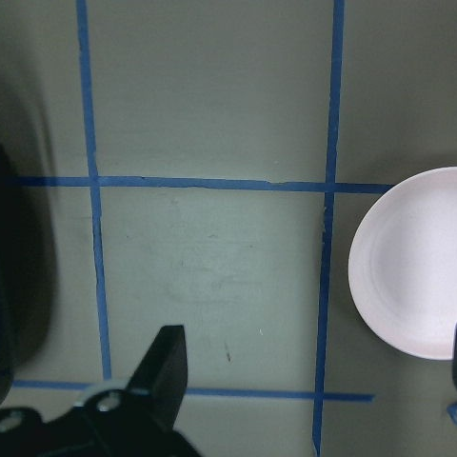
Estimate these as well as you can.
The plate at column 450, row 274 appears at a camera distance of 18.0 inches.
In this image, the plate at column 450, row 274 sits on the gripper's right.
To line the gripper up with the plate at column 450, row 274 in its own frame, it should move 5.9 inches right and 2.8 inches down.
